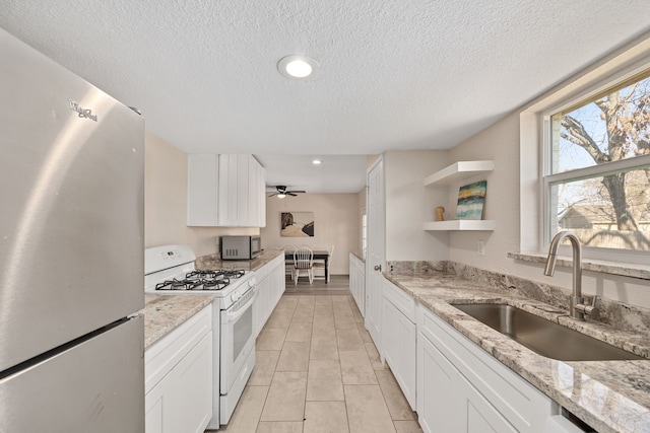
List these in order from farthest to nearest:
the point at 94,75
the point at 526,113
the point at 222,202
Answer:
the point at 222,202
the point at 526,113
the point at 94,75

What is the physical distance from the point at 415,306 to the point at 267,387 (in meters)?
1.44

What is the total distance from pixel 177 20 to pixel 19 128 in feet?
2.45

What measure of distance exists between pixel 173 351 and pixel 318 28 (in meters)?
1.59

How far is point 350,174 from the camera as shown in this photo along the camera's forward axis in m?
4.82

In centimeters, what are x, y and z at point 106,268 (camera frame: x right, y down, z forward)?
(-58, 14, 70)

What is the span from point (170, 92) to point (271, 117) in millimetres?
618

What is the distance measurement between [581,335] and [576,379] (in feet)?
1.79

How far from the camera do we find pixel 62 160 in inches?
23.0

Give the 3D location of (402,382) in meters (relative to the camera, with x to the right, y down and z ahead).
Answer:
(0.59, 1.26, 2.00)

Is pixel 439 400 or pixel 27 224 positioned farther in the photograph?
pixel 439 400

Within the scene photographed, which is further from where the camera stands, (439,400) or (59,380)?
(439,400)

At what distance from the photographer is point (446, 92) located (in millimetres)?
1535

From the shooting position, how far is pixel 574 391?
720mm

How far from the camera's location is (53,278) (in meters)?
0.56

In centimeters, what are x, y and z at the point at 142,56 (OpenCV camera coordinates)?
(-83, -73, 121)

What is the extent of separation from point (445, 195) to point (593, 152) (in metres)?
1.27

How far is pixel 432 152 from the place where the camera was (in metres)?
2.70

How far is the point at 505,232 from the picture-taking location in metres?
1.88

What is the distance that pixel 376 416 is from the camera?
189cm

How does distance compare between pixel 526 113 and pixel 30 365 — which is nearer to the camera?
pixel 30 365

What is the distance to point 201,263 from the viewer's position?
302cm

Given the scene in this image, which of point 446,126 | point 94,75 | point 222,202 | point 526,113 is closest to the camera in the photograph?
point 94,75
